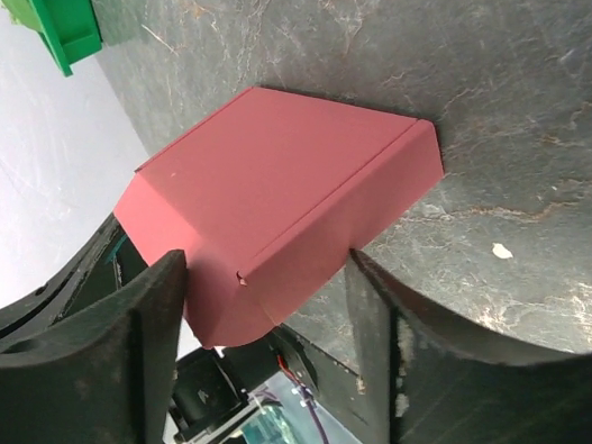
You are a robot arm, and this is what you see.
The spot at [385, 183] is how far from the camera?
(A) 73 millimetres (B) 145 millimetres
B
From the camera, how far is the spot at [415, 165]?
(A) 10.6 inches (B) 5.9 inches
B
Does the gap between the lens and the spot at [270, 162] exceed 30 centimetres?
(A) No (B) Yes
A
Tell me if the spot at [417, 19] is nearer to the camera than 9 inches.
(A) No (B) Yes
B
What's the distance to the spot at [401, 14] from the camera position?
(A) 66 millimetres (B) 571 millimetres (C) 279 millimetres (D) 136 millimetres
D
